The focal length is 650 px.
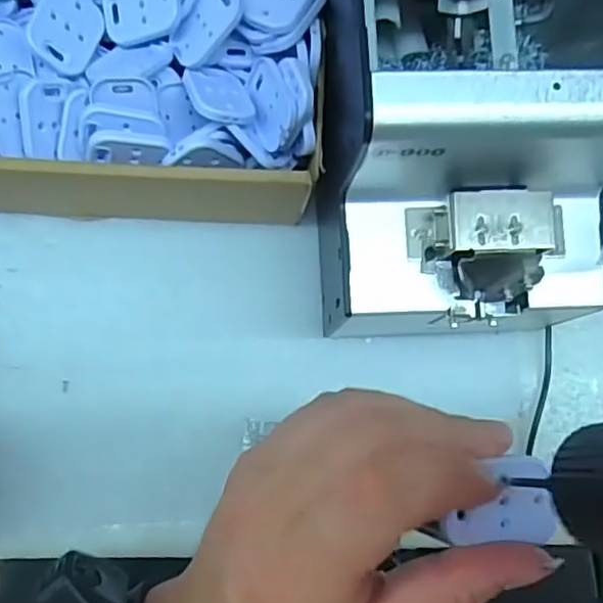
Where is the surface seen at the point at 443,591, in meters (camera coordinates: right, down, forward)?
(0.044, 0.090, 0.194)

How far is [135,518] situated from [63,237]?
0.157m

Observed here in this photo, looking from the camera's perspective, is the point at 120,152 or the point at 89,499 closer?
the point at 120,152

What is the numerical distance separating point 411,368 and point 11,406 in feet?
0.717

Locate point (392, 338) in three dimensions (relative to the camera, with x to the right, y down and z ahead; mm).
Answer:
(51, 22, 367)

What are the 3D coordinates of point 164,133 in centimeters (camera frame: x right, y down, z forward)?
(-6.4, -7.7, 30.9)

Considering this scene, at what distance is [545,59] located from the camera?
34.4 cm

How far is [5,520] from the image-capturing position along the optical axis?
32.7 centimetres

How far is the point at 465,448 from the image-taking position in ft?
0.653

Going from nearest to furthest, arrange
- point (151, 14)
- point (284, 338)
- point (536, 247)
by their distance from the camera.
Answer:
1. point (536, 247)
2. point (151, 14)
3. point (284, 338)

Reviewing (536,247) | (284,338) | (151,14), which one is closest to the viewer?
(536,247)

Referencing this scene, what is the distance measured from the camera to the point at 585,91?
24.9 cm

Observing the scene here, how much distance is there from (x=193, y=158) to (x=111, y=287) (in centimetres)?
9.2

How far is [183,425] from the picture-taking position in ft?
1.145

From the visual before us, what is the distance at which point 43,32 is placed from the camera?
30.1 cm

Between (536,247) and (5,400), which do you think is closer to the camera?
(536,247)

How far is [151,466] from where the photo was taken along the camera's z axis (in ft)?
1.120

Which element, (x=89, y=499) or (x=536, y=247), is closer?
(x=536, y=247)

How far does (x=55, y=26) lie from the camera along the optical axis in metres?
0.304

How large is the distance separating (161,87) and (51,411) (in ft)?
0.574

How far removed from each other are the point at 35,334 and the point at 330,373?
0.162 metres

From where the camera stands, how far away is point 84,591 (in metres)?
0.206

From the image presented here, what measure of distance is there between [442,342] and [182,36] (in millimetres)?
208
